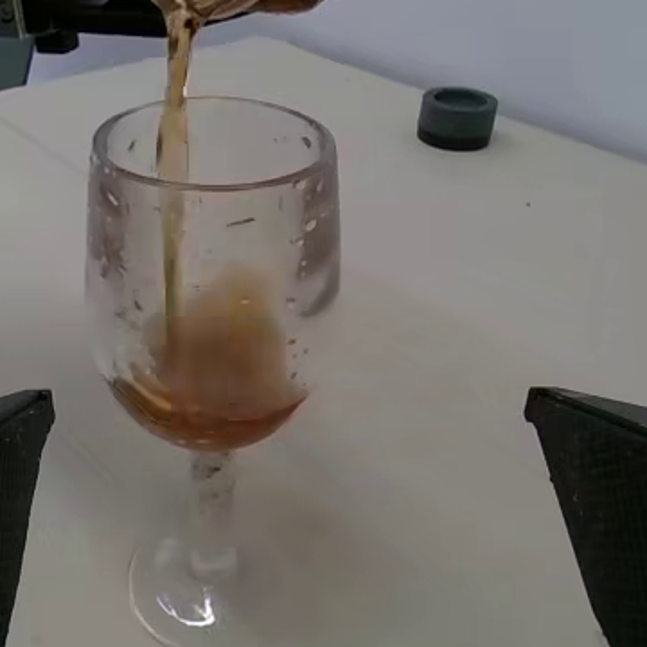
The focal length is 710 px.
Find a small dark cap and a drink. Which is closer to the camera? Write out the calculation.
Small dark cap: at (457, 117), depth ~ 61.2 cm
Drink: at (203, 389), depth ~ 18.8 cm
Depths: 18.8 < 61.2
Closer to the camera: drink
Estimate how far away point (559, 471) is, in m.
0.095
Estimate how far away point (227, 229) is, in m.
0.164
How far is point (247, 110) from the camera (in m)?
0.193
